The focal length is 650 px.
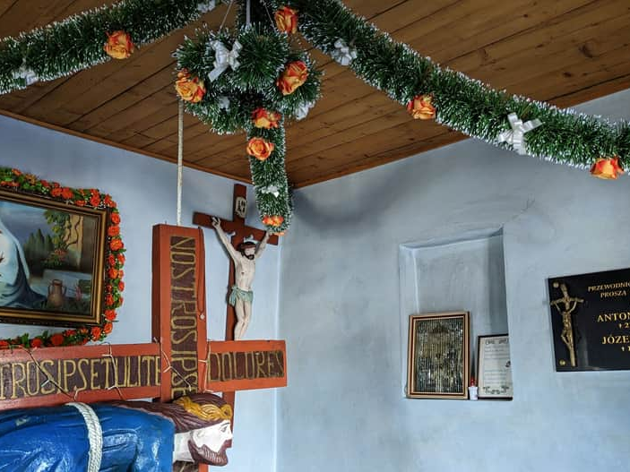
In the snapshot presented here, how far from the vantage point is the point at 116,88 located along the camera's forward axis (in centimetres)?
278

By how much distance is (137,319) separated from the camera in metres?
3.31

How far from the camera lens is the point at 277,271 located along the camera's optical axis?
4.08 m

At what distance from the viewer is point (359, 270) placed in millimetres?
3660

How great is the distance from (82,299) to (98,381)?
1.47 m

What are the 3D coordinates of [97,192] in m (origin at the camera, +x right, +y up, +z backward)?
(-1.07, 0.22, -3.22)

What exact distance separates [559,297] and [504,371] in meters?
0.47

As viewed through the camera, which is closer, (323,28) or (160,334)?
(323,28)

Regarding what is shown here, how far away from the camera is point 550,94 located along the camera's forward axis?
9.35 ft

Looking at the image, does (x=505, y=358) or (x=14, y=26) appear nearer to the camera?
(x=14, y=26)

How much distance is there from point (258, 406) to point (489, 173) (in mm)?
1852

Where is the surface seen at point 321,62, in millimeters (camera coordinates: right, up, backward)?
(25, 678, -2541)

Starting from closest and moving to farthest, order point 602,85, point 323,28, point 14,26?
1. point 323,28
2. point 14,26
3. point 602,85

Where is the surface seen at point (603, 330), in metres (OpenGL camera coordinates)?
(1.18, -0.39, -2.66)

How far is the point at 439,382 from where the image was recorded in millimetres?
3204

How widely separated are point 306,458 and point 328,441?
6.9 inches

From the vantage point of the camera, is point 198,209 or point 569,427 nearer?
point 569,427

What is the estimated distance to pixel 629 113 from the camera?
2.74 metres

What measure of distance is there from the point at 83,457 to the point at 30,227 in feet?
5.73

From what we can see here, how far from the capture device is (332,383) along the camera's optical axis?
11.9ft

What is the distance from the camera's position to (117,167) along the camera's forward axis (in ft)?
11.1

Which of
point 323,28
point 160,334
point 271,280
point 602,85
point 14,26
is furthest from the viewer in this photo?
point 271,280

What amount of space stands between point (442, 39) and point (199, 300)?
4.28 feet
